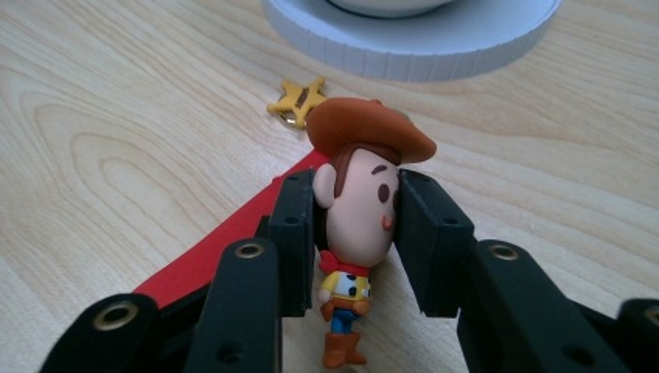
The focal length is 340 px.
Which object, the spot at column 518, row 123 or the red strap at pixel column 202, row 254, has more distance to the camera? That's the spot at column 518, row 123.
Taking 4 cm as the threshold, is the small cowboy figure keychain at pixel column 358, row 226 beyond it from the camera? yep
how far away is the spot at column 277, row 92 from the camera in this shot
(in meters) Depth: 0.157 m.
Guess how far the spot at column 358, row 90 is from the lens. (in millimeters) About 157 mm from the camera.
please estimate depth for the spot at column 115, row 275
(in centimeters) I'd say 11.5 cm.
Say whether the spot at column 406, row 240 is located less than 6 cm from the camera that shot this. nope
